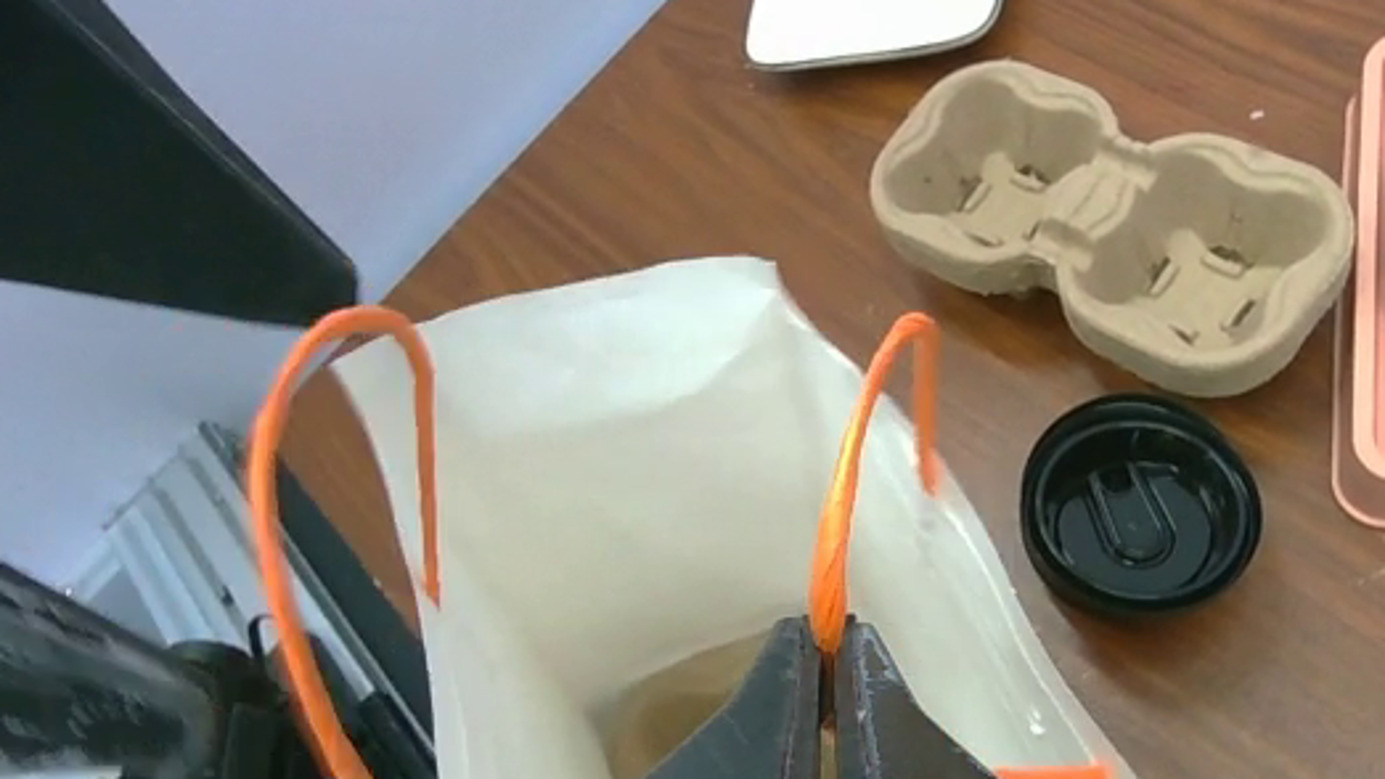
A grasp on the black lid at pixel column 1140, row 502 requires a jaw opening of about 8.9 cm.
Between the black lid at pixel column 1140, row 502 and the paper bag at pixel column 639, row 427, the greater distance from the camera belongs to the black lid.
